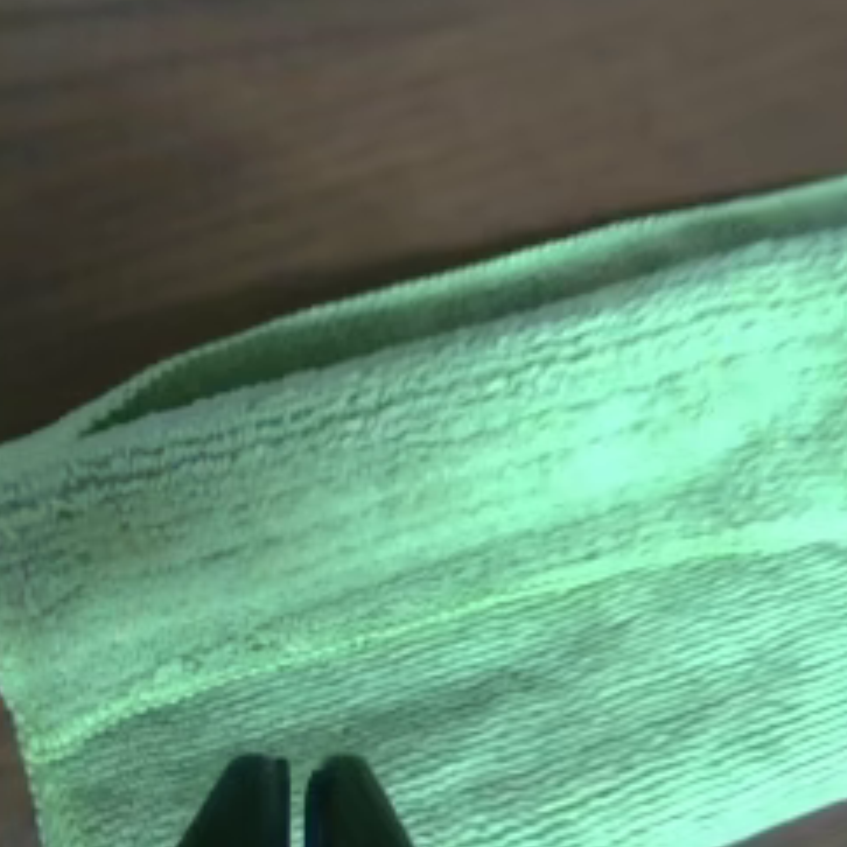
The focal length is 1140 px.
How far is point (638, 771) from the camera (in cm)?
19.9
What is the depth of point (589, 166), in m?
0.254
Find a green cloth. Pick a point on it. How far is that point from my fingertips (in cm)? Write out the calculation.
Where the fingertips would meet: pixel (281, 811), depth: about 9.5 cm
Green cloth: pixel (670, 523), depth: about 21.4 cm
Ahead = object depth - fingertip depth = 21.4 - 9.5 = 11.9 cm
Right of the fingertips: about 7.2 cm
Down from the fingertips: about -1.2 cm
Straight-line distance = sqrt(ahead^2 + right^2 + down^2) = sqrt(11.9^2 + 7.2^2 + (-1.2)^2) = 14.0 cm
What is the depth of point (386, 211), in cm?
24.1
